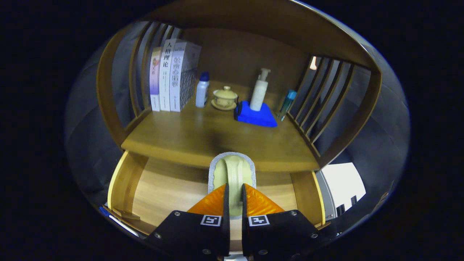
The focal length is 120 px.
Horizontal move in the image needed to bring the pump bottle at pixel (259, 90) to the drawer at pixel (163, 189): left.
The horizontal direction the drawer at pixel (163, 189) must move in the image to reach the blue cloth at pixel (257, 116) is right.
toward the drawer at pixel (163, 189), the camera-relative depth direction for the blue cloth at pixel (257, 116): closer
